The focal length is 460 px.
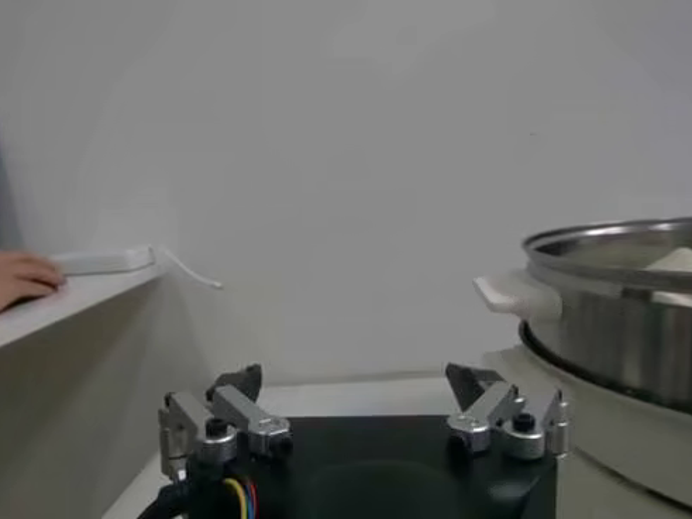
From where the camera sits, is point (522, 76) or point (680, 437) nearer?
point (680, 437)

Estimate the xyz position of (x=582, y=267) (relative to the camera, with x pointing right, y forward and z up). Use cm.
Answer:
(14.0, 27.7, -0.5)

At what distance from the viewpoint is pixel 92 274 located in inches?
23.88

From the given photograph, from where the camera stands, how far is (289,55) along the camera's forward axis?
2.026ft

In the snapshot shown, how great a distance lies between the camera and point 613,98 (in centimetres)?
59.1

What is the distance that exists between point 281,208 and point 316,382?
0.878 ft

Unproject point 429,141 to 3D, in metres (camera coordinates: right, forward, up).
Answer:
(0.110, 0.622, 0.156)

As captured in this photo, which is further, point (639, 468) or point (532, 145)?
point (532, 145)

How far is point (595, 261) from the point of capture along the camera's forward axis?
428 mm

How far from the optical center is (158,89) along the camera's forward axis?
641 millimetres

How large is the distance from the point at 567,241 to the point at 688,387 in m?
0.197

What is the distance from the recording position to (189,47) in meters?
0.627

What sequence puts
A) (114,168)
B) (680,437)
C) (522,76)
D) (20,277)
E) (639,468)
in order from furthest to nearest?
(114,168) → (522,76) → (20,277) → (639,468) → (680,437)

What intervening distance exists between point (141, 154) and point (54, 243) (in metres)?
0.203

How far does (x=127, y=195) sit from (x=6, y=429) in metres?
0.483

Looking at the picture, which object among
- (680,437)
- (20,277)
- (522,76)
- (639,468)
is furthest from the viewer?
(522,76)

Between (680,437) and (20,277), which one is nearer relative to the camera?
(680,437)

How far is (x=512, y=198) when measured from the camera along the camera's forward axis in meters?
0.625

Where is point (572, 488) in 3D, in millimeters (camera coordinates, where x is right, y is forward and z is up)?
(157, 322, -159)

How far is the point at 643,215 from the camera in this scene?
24.19 inches

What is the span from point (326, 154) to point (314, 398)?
0.342 m

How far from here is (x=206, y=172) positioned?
657mm

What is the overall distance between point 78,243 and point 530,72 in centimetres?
68.6
